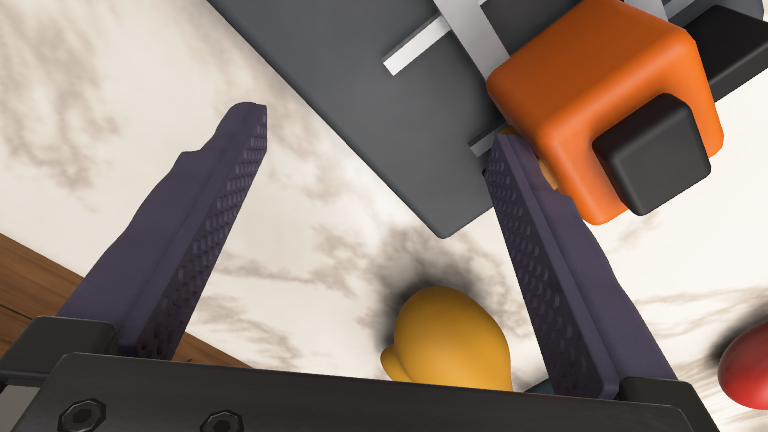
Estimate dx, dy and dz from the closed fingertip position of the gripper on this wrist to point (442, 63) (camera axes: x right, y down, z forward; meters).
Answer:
(0.023, -0.031, 0.014)

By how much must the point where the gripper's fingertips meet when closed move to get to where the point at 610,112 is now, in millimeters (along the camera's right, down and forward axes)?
(65, -4, -28)

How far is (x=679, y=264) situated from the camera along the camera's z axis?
30.9cm

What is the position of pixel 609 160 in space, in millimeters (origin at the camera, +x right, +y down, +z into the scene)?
(62, -15, 135)

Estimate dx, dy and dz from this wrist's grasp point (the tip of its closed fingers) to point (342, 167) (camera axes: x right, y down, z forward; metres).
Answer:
(-0.017, 0.003, 0.057)

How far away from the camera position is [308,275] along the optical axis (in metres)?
0.258

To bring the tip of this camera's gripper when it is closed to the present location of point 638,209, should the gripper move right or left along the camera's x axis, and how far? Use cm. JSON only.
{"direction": "right", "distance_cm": 7.7}

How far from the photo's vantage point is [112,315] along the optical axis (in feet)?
0.259

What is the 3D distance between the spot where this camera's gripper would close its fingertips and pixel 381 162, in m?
0.034

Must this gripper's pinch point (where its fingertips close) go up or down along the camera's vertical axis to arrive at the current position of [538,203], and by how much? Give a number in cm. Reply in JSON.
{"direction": "down", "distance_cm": 2.2}

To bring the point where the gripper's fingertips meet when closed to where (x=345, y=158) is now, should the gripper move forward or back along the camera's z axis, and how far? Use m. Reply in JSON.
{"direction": "forward", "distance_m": 0.054}

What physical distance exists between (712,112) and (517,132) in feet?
0.189

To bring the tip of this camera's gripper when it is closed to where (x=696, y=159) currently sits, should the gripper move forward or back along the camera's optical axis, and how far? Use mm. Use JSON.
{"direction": "back", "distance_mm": 28}

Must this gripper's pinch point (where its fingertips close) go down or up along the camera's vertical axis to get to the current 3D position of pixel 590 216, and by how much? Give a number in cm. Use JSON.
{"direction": "down", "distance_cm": 2.5}

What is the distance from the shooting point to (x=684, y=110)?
0.423 ft

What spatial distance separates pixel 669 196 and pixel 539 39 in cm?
6.7

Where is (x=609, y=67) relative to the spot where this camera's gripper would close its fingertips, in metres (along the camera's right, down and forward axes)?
(0.065, -0.017, -0.027)

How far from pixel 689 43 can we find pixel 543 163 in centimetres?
5.0

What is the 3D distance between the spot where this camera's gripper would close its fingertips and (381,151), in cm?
3.1

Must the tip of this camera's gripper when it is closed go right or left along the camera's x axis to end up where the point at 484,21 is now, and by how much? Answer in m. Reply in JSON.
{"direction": "right", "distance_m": 0.035}
